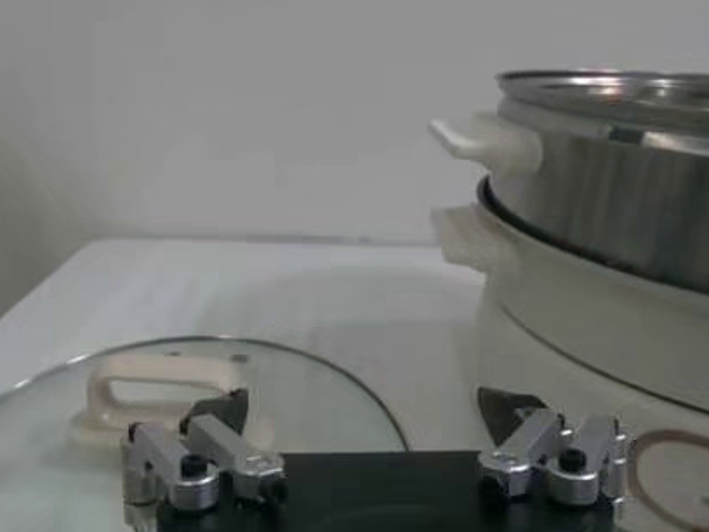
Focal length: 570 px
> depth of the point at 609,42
24.1 in
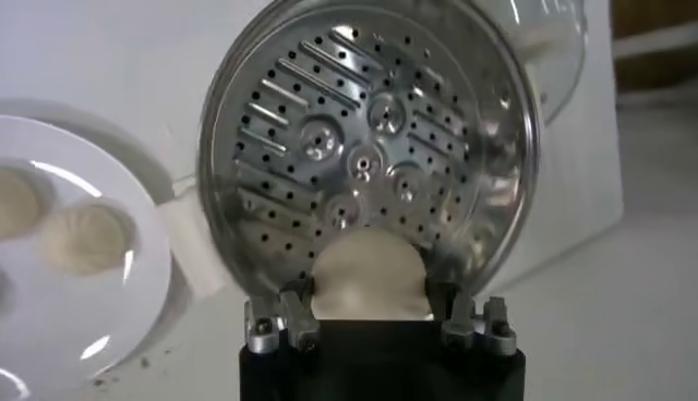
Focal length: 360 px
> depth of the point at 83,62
15.1 in
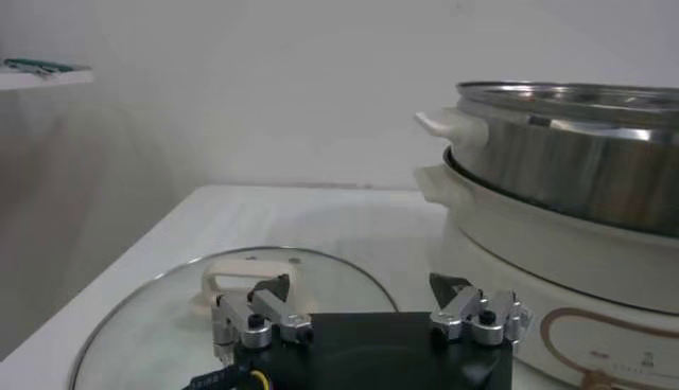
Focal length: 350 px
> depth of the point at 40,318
31.9 in
